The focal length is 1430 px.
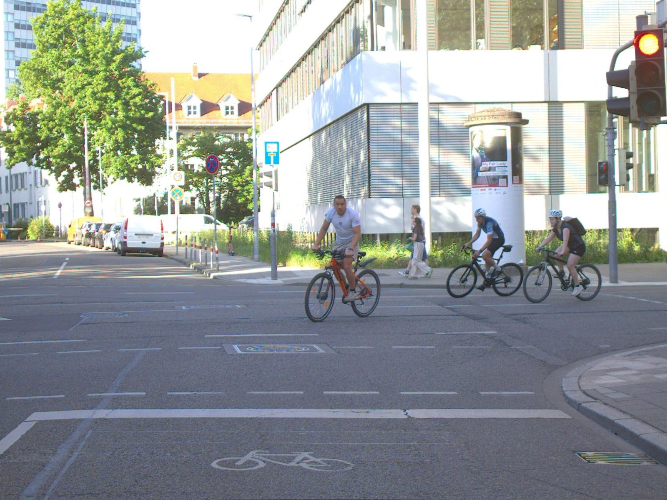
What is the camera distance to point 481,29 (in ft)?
171

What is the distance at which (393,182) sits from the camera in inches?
1854

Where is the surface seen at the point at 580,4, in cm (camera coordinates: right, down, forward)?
(828, -817, 4787)

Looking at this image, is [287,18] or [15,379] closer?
[15,379]

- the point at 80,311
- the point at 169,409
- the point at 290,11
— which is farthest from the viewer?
the point at 290,11

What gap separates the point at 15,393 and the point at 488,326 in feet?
27.5

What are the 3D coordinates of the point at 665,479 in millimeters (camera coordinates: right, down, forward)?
(2068, 1420, 8914)

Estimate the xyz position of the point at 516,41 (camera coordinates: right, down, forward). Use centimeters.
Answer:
(609, -690, 4760)

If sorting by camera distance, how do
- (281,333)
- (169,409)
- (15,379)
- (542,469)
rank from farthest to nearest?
1. (281,333)
2. (15,379)
3. (169,409)
4. (542,469)

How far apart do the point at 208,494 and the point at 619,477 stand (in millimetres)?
2625

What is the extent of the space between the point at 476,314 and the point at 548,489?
45.8 ft

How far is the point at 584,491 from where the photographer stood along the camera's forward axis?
27.6ft

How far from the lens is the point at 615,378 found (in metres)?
14.0

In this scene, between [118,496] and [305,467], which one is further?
[305,467]

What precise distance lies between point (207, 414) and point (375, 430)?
1514 millimetres

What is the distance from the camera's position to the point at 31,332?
20032 mm

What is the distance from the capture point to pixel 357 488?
27.6 feet

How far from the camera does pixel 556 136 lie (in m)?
47.7

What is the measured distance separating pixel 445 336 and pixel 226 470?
987 cm

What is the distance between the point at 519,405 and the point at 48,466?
4644 millimetres

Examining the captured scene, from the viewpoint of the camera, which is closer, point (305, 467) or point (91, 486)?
point (91, 486)

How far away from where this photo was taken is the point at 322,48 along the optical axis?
63.1 metres

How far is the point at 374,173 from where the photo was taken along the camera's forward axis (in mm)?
48760
